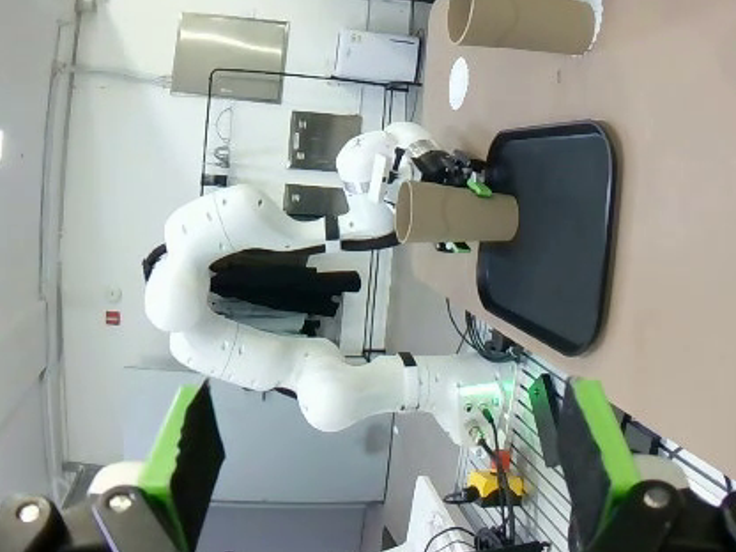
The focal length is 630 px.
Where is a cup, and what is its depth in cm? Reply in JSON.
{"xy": [434, 213], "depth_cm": 82.4}
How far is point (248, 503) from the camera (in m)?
4.577
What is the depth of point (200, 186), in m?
4.618
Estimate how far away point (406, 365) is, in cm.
117.5
